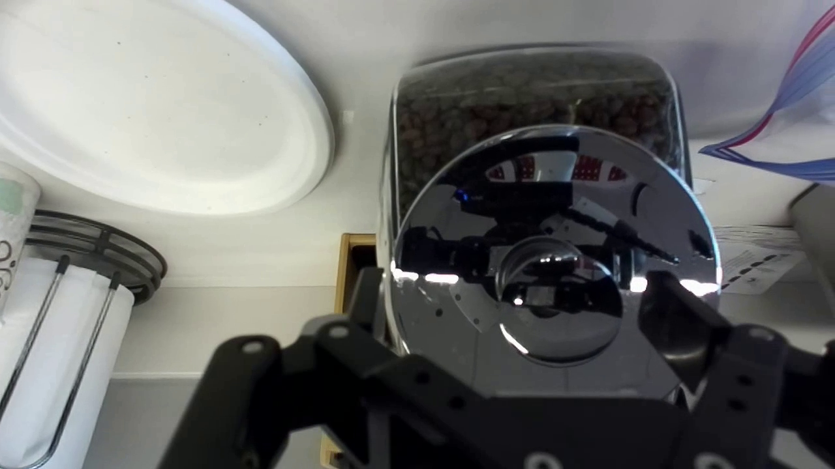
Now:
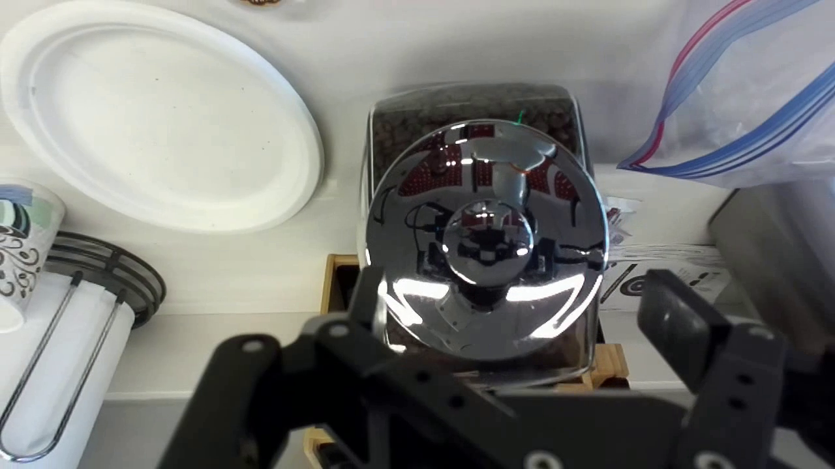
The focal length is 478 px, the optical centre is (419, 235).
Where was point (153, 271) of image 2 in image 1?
[150, 248]
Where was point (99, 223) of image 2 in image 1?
[80, 202]
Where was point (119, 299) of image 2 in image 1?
[113, 284]
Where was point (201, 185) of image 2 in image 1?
[191, 164]
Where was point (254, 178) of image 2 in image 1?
[252, 157]
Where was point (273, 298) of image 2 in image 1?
[283, 273]
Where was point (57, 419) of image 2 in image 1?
[54, 421]
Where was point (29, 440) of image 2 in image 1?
[24, 447]
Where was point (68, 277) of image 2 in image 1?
[52, 263]
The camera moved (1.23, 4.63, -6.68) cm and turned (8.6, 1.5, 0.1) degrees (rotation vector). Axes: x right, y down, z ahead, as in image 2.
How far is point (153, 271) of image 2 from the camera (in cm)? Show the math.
In image 1: (150, 248)
Lens distortion: small
Without the rotation = (150, 248) rotated by (-8.6, -1.5, -0.1) degrees = (129, 322)
Parallax in y = 322 - 271 = 51 px
Pixels from centre = 322 - 235 = 87 px
Depth = (focal length * move down - pixels from centre * move ahead) / parallax = (478 * 4.63 - 87 * (-6.68)) / 51 = (2213.14 - (-581.16)) / 51 = 2794.3 / 51 = 54.8 cm
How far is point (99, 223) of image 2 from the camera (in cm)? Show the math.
In image 1: (80, 202)
Lens distortion: small
Without the rotation = (80, 202) rotated by (-8.6, -1.5, -0.1) degrees = (60, 275)
Parallax in y = 275 - 223 = 52 px
Pixels from centre = 275 - 235 = 40 px
Depth = (focal length * move down - pixels from centre * move ahead) / parallax = (478 * 4.63 - 40 * (-6.68)) / 52 = (2213.14 - (-267.2)) / 52 = 2480.34 / 52 = 47.7 cm
